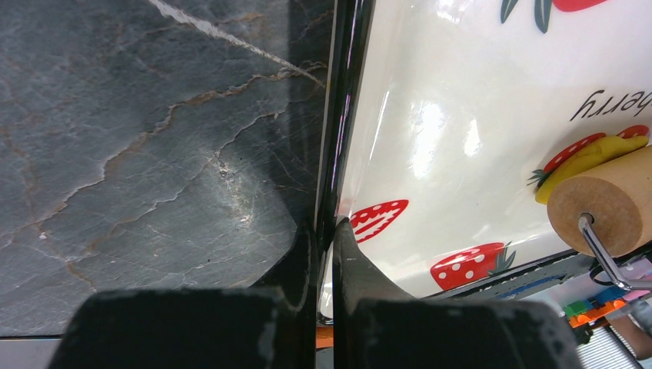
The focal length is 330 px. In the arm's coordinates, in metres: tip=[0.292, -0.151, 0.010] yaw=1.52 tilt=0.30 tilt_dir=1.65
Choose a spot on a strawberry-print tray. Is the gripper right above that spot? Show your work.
Strawberry-print tray: at (506, 80)
Spot straight below the gripper: (324, 220)
Gap right in the image ≈ 0.067 m
Gap up in the image ≈ 0.060 m
Image right, in the arm's axes = (cos(yaw), sin(yaw)) = (cos(1.52), sin(1.52)) = (0.051, 0.999)
Image up, in the arm's axes = (-sin(yaw), cos(yaw)) = (-0.999, 0.051)
Move = gap right * image right + gap up * image up = 0.067 * (0.051, 0.999) + 0.060 * (-0.999, 0.051) = (-0.057, 0.070) m
Goal = tip + move = (0.292, -0.151) + (-0.057, 0.070) = (0.235, -0.081) m
Distance to move = sqrt((-0.057)^2 + 0.070^2) = 0.090 m
Lined up (within 0.02 m)? 0.090 >= 0.02, so no
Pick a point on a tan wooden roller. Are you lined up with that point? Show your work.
Tan wooden roller: at (607, 192)
Spot straight below the gripper: (324, 220)
Gap right in the image ≈ 0.120 m
Gap up in the image ≈ 0.013 m
Image right, in the arm's axes = (cos(yaw), sin(yaw)) = (cos(1.52), sin(1.52)) = (0.051, 0.999)
Image up, in the arm's axes = (-sin(yaw), cos(yaw)) = (-0.999, 0.051)
Move = gap right * image right + gap up * image up = 0.120 * (0.051, 0.999) + 0.013 * (-0.999, 0.051) = (-0.007, 0.121) m
Goal = tip + move = (0.292, -0.151) + (-0.007, 0.121) = (0.285, -0.030) m
Distance to move = sqrt((-0.007)^2 + 0.121^2) = 0.121 m
Lined up (within 0.02 m)? 0.121 >= 0.02, so no
